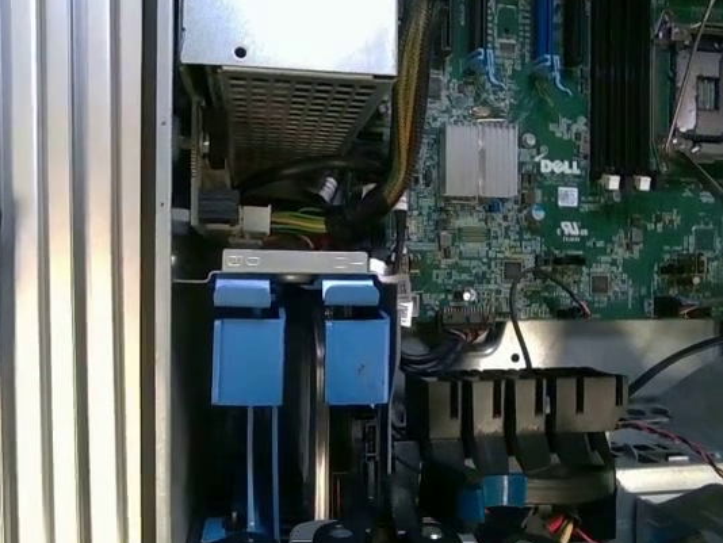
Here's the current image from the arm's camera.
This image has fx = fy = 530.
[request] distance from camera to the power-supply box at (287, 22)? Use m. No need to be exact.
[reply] approx. 0.15 metres
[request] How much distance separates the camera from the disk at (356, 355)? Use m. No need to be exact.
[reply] approx. 0.16 metres
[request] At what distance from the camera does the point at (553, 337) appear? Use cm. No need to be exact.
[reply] approx. 34 centimetres
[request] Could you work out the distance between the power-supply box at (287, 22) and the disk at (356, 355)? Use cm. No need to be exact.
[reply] approx. 10 centimetres
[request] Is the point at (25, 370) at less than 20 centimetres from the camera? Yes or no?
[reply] no
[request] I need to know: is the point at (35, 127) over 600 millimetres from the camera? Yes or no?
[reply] no
